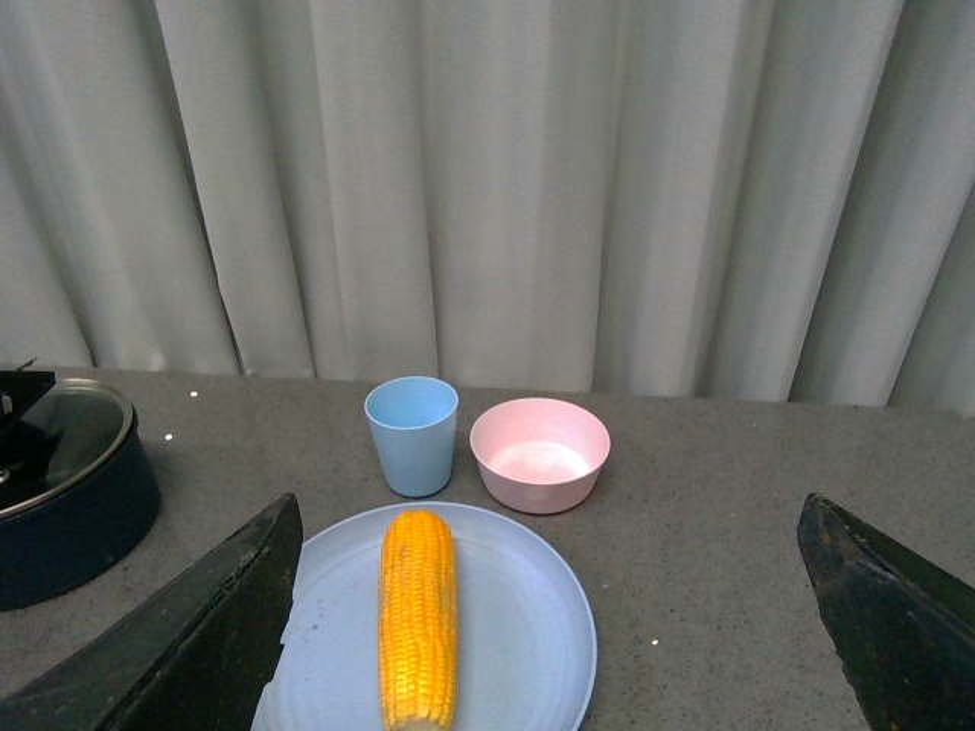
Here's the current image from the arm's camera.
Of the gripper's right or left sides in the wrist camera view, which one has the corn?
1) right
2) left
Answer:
2) left
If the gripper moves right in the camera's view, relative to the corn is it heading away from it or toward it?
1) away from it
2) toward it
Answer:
1) away from it
